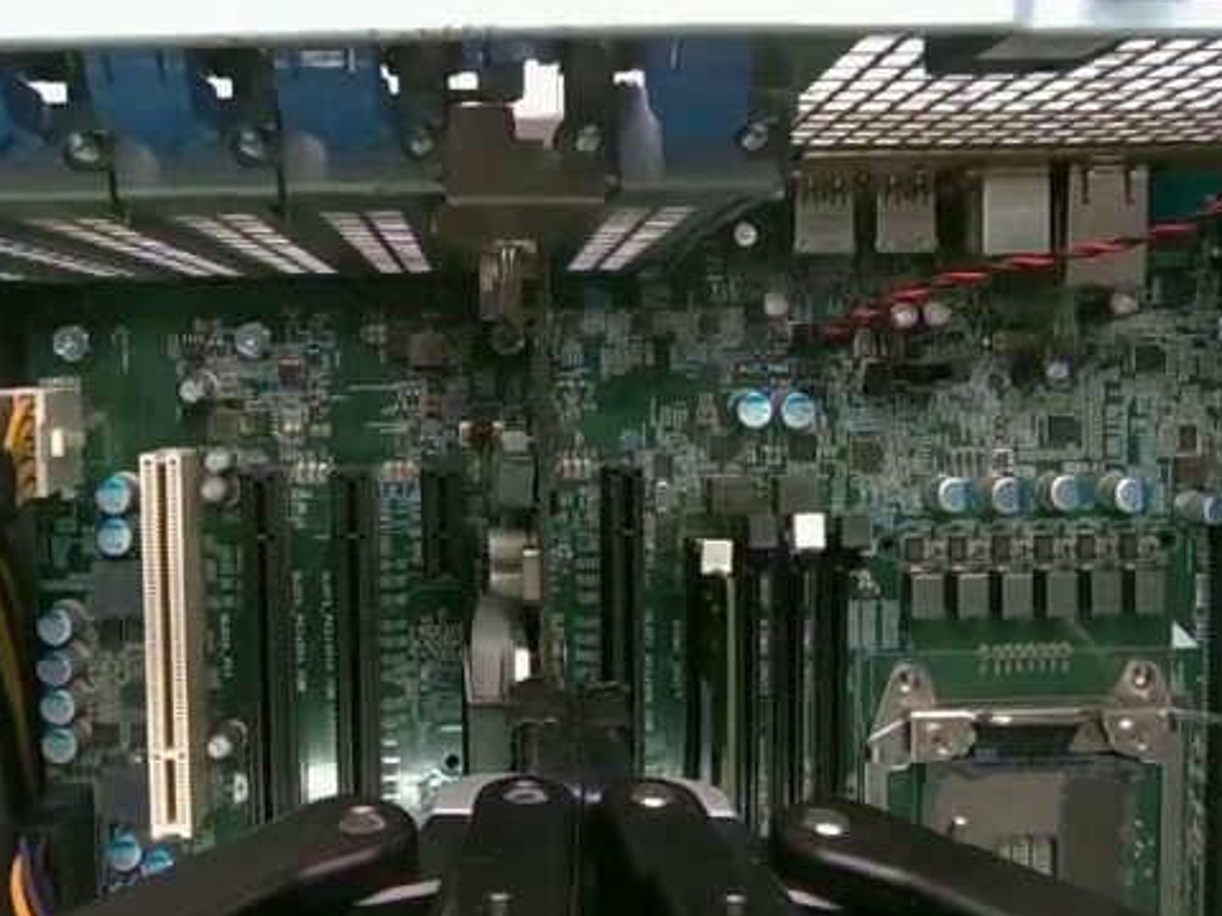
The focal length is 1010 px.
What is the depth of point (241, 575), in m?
0.232
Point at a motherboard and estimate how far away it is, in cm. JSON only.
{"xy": [886, 562], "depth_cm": 23.4}
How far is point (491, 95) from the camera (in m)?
0.123
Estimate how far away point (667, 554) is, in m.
0.233
